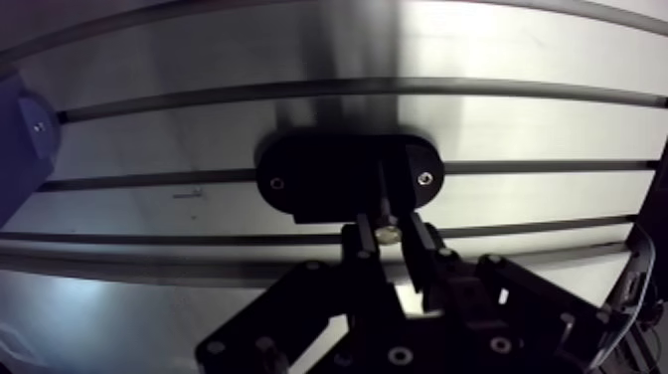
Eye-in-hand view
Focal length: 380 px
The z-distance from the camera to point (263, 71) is 7.2 inches.
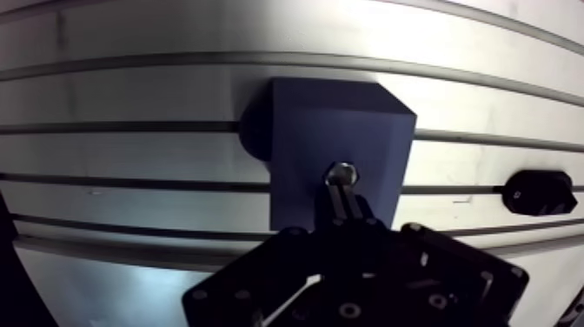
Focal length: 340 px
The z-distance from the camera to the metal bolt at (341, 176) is 6.9 inches.
